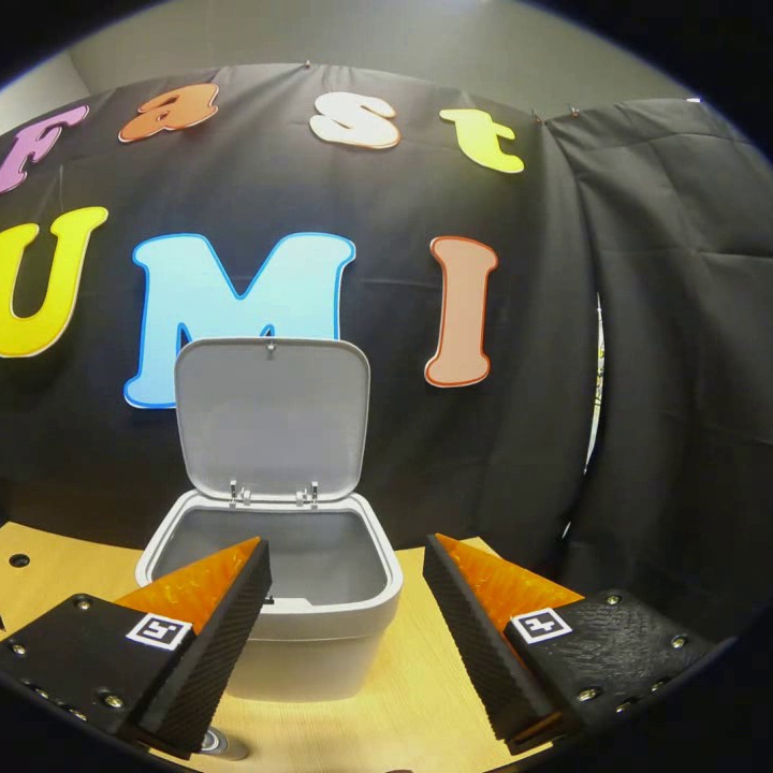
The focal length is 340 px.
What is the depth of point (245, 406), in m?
0.340
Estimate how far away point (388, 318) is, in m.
0.565
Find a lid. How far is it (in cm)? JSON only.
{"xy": [270, 390], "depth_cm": 33.7}
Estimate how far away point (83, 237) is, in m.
0.422
